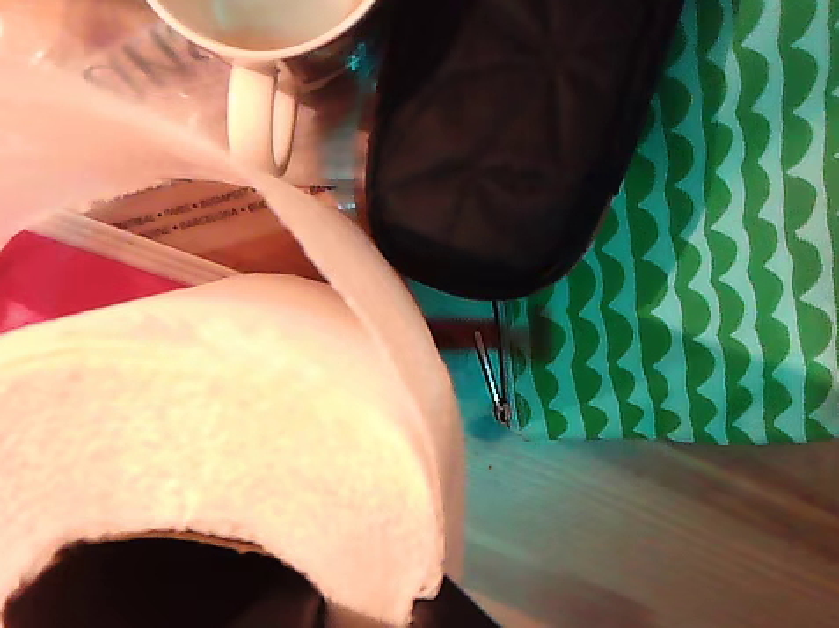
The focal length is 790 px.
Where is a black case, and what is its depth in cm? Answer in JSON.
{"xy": [519, 85], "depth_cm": 24.4}
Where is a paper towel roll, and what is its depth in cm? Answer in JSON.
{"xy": [277, 412], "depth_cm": 10.1}
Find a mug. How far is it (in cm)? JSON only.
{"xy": [250, 32], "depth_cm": 26.9}
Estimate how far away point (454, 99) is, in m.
0.252
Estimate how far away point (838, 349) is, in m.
0.275
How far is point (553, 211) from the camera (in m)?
0.247
